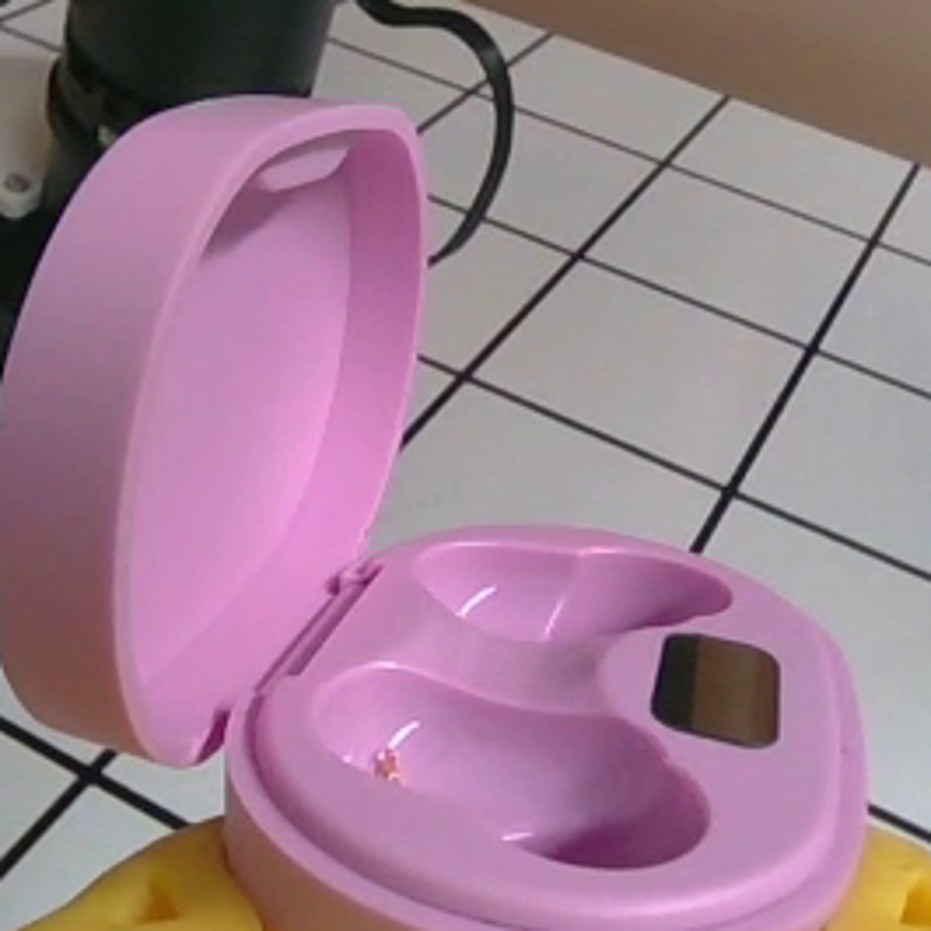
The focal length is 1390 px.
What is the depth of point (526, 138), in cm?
63.0
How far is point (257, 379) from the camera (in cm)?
10.6
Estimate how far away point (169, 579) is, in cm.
9.3
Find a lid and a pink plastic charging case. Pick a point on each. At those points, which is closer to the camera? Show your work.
Lid: pixel (208, 379), depth ≈ 9.8 cm
Pink plastic charging case: pixel (551, 890), depth ≈ 7.1 cm
Comparison: 7.1 < 9.8
Answer: pink plastic charging case
